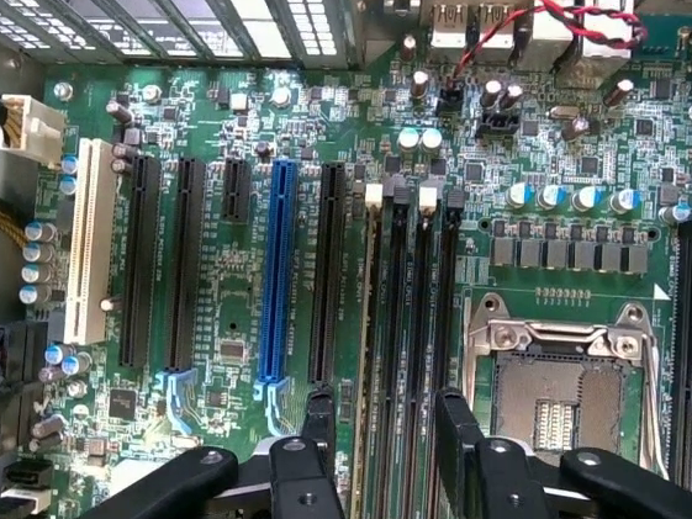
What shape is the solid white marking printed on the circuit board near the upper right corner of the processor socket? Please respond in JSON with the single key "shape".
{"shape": "triangle"}
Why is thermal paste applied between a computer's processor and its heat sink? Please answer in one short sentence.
It fills tiny air gaps so that heat transfers more efficiently from the processor to the heat sink.
For the log: distance between the spot at pixel x=613, y=338 and the spot at pixel x=370, y=338? (Unit: mm)
95mm
Estimate how far from the lens the spot at pixel x=370, y=338 is. (Unit: mm)
199mm
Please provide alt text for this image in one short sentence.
A black two-fingered gripper is positioned above a computer motherboard with expansion and memory slots.
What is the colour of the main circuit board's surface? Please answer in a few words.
Mostly green
What depth would a depth sensor at the camera report for the spot at pixel x=635, y=110? (Unit: mm)
196mm
Camera-to-open processor socket at pixel x=563, y=387 range? (Unit: mm)
191mm
